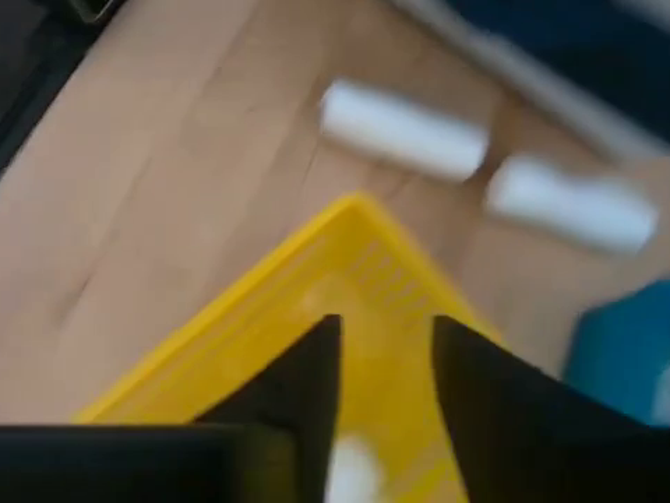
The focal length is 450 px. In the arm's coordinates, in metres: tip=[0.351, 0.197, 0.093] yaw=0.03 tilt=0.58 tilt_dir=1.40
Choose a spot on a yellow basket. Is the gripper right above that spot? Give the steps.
Yellow basket: at (348, 270)
Spot straight below the gripper: (345, 340)
Error right in the image ~ 0.001 m
Error up in the image ~ 0.033 m
Image right, in the arm's axes = (cos(yaw), sin(yaw)) = (cos(0.03), sin(0.03)) = (1.000, 0.030)
Image up, in the arm's axes = (-sin(yaw), cos(yaw)) = (-0.030, 1.000)
Move = error right * image right + error up * image up = 0.001 * (1.000, 0.030) + 0.033 * (-0.030, 1.000) = (0.000, 0.033) m
Goal = tip + move = (0.351, 0.197) + (0.000, 0.033) = (0.351, 0.230) m
Distance to move = sqrt(0.000**2 + 0.033**2) = 0.033 m
Lined up (within 0.02 m)? 0.033 >= 0.02, so no
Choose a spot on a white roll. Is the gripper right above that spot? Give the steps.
White roll: at (401, 132)
Spot straight below the gripper: (345, 340)
Error right in the image ~ 0.024 m
Error up in the image ~ 0.095 m
Image right, in the arm's axes = (cos(yaw), sin(yaw)) = (cos(0.03), sin(0.03)) = (1.000, 0.030)
Image up, in the arm's axes = (-sin(yaw), cos(yaw)) = (-0.030, 1.000)
Move = error right * image right + error up * image up = 0.024 * (1.000, 0.030) + 0.095 * (-0.030, 1.000) = (0.021, 0.096) m
Goal = tip + move = (0.351, 0.197) + (0.021, 0.096) = (0.372, 0.293) m
Distance to move = sqrt(0.021**2 + 0.096**2) = 0.098 m
Lined up (within 0.02 m)? 0.098 >= 0.02, so no
